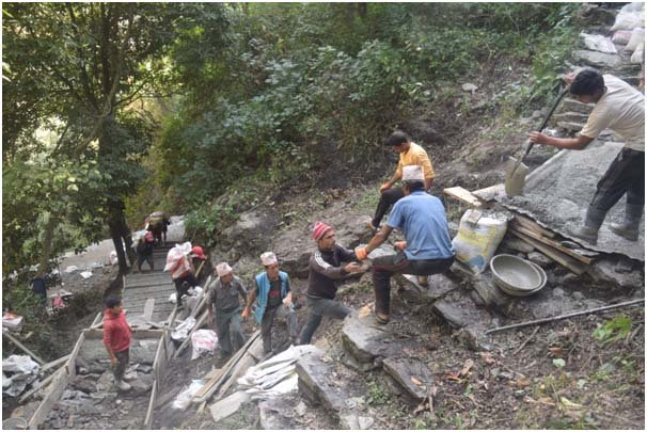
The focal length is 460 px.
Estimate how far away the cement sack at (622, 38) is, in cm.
784.4
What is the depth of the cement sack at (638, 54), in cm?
677.1
